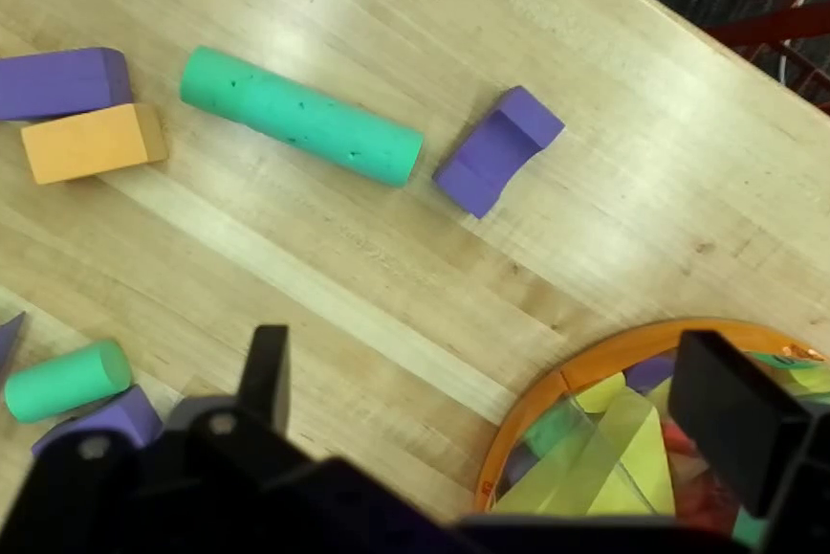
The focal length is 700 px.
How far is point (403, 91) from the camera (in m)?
0.46
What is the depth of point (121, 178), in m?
0.48
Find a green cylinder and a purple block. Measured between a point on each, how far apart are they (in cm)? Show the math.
Green cylinder: at (228, 88), depth: about 44.2 cm
Purple block: at (62, 83), depth: about 44.2 cm
Offset across the image: about 10.4 cm
Depth offset = 44.2 - 44.2 = 0.0 cm
Total distance = sqrt(offset across the image^2 + depth offset^2) = sqrt(10.4^2 + 0.0^2) = 10.4 cm
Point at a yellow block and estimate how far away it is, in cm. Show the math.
Pixel: (92, 143)
Edge pixels: (28, 156), (160, 128)
Span in pixels = sqrt((160 - 28)^2 + (156 - 128)^2) = 135 px
Actual span: about 8.5 cm
Depth = focal length * actual span / span in pixels = 700 * 8.5 / 135 = 44.1 cm
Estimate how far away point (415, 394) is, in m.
0.50
